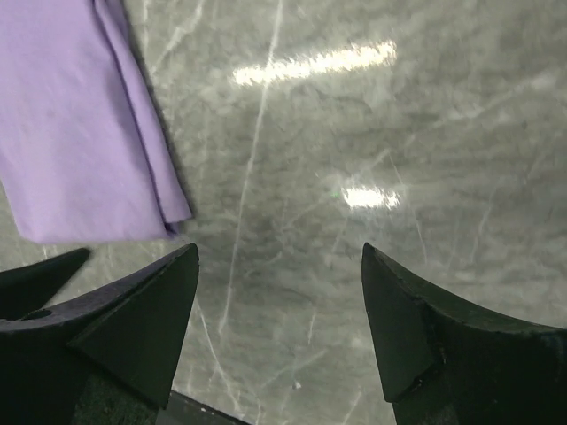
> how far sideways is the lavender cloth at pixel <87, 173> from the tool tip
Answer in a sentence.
The horizontal offset in the image from the tool tip to the lavender cloth at pixel <87, 173> is 170 millimetres left.
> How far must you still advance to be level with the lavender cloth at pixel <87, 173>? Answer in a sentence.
In the pointing direction, the distance still to close between the jaws and the lavender cloth at pixel <87, 173> is 131 millimetres.
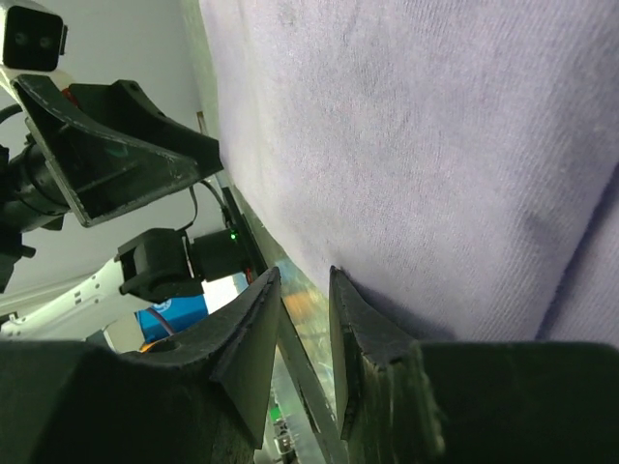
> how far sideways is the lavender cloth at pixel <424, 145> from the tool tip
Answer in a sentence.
The horizontal offset in the image from the tool tip to the lavender cloth at pixel <424, 145> is 27 millimetres right.
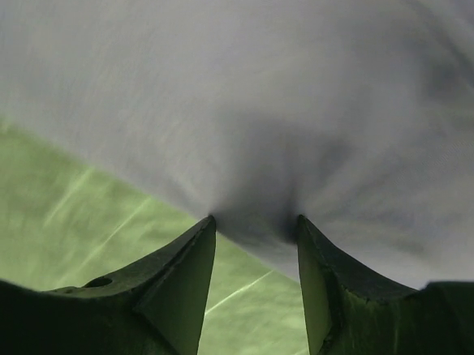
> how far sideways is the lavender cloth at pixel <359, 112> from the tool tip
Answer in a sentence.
The horizontal offset in the image from the tool tip to the lavender cloth at pixel <359, 112> is 39 millimetres right.
